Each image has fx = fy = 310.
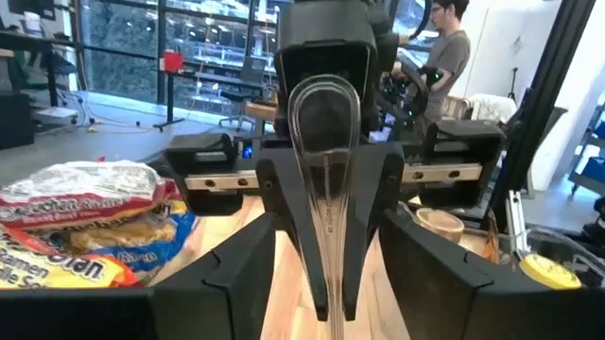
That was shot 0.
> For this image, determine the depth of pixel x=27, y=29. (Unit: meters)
Around 3.02 m.
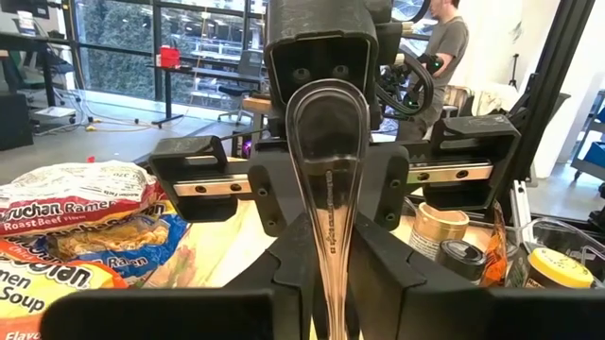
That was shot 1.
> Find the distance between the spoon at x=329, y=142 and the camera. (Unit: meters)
Around 0.10 m.
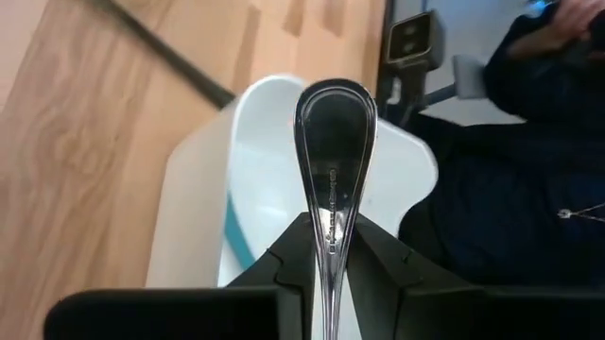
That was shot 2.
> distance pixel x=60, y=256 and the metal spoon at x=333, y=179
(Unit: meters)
Around 0.12 m.
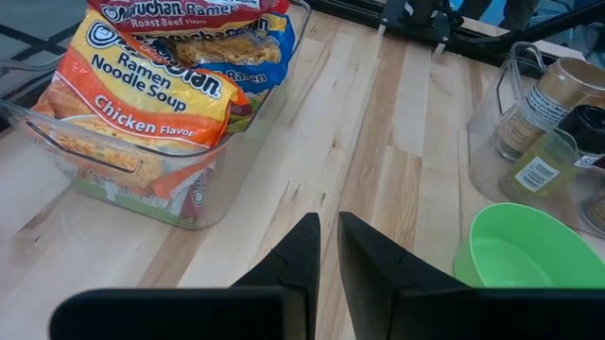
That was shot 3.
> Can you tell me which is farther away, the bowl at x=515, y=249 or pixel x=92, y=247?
The bowl at x=515, y=249.
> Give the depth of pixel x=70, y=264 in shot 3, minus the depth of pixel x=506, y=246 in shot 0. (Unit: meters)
-0.34 m.
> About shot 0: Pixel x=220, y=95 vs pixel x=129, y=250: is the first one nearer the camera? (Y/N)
N.
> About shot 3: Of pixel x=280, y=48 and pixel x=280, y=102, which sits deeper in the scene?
Pixel x=280, y=102.
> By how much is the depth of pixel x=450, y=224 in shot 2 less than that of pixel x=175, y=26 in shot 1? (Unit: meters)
3.47 m.
